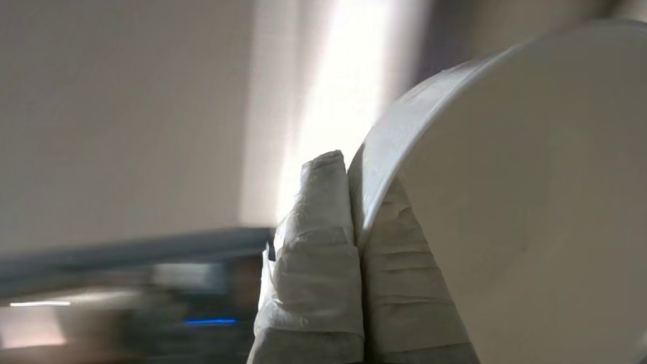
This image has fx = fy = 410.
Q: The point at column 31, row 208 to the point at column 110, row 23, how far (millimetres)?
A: About 225 mm
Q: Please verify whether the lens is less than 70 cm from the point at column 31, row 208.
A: Yep
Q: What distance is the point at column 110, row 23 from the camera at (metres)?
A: About 0.374 m
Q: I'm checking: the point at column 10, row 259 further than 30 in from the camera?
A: Nope
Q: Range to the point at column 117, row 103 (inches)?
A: About 16.2 in
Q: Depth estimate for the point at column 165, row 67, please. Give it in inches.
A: About 16.2 in
